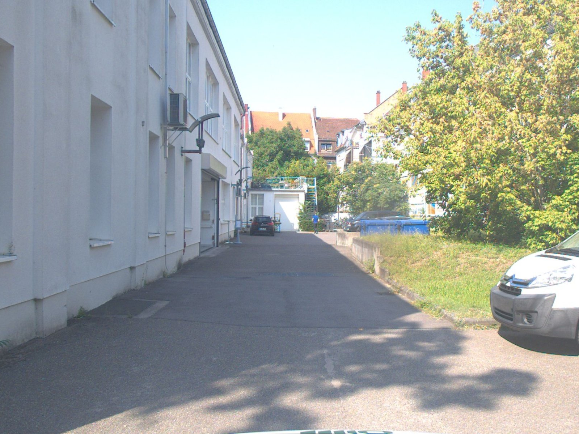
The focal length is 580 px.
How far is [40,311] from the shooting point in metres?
7.33

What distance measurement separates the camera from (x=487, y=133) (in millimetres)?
16739

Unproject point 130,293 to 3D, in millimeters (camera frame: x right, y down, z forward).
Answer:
(-3027, 1393, 11257)

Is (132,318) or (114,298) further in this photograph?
(114,298)

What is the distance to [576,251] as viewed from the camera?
23.3ft

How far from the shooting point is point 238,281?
14.4 m

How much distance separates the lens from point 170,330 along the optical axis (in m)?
7.94

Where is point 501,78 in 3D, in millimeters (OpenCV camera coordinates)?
(6277, -3913, 17058)

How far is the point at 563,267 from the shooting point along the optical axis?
6.76m

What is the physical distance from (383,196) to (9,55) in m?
56.2

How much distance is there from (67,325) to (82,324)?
9.7 inches

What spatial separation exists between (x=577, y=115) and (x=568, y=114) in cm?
23

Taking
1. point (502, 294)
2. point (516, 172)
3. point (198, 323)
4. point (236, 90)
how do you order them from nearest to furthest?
point (502, 294) → point (198, 323) → point (516, 172) → point (236, 90)

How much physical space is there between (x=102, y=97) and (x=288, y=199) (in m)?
49.3

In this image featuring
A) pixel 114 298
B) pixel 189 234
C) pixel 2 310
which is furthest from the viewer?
pixel 189 234

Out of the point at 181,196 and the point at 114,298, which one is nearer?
the point at 114,298

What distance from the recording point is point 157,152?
47.1 feet

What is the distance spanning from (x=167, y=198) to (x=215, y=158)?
34.7 feet

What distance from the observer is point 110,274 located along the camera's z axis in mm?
10387

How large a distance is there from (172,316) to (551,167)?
10.7 meters

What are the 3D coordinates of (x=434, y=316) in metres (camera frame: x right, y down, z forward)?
(2.36, 1.54, 9.43)

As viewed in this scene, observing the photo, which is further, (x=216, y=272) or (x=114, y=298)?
(x=216, y=272)

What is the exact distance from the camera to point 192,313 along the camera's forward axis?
944 centimetres
